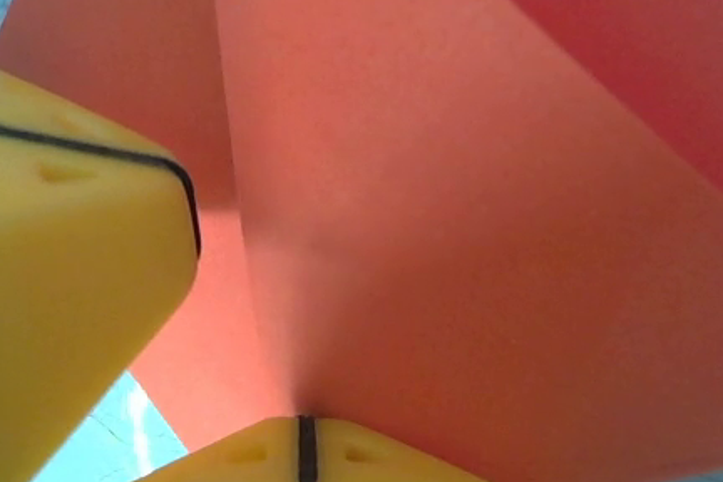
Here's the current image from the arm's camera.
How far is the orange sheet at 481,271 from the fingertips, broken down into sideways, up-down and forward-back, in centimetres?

right: 1.7, up: 3.6, back: 0.9

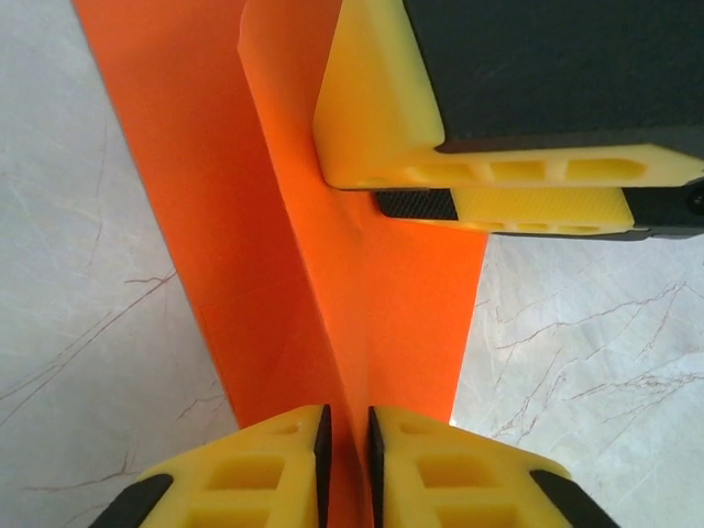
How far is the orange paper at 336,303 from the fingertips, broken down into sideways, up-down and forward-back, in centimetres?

left: 0.3, up: 2.0, forward: 1.9

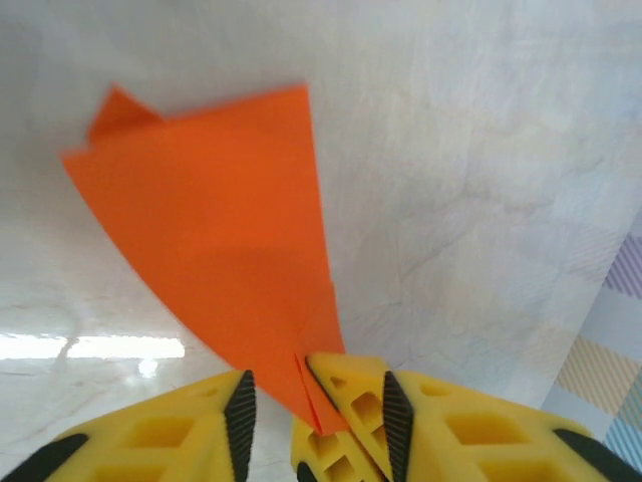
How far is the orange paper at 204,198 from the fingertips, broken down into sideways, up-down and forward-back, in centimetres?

left: 4.0, up: 2.5, forward: 6.5

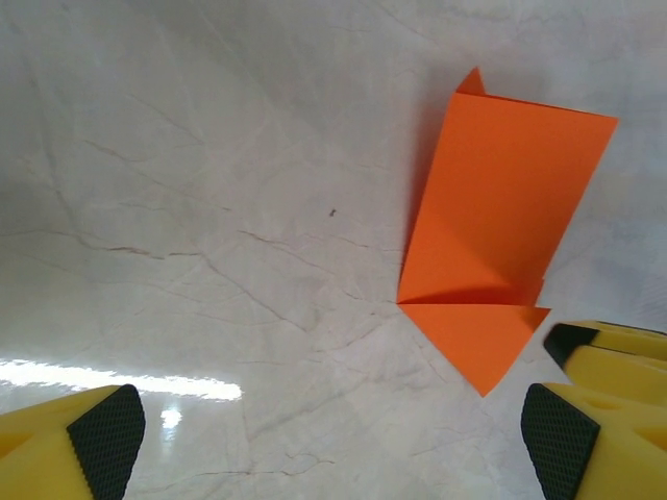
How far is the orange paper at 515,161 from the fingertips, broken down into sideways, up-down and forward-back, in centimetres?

right: 8.8, up: 2.6, forward: 12.2

